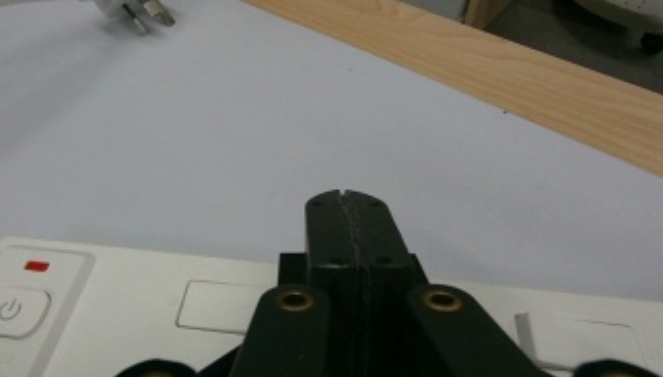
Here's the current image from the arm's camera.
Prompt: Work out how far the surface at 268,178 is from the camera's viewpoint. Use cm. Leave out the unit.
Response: 18.0

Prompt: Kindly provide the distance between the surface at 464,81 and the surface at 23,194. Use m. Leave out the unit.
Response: 0.229

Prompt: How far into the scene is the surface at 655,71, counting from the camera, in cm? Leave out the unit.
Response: 134.0

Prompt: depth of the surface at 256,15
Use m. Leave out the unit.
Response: 0.263

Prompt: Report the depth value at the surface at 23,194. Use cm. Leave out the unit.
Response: 16.9

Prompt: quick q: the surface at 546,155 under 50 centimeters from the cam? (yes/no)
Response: Yes.

